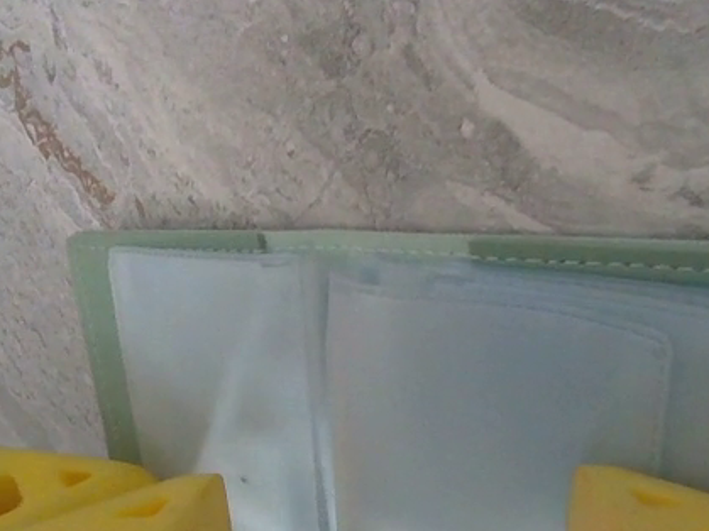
the spot at pixel <679, 362> camera range:
3.4 inches
range the spot at pixel <643, 405> to the spot at pixel <246, 183>:
3.3 inches
the spot at pixel <643, 405> vs the spot at pixel <246, 183> farther:
the spot at pixel <246, 183>
front-most of the spot at pixel <435, 51>, the spot at pixel <151, 218>:
the spot at pixel <435, 51>
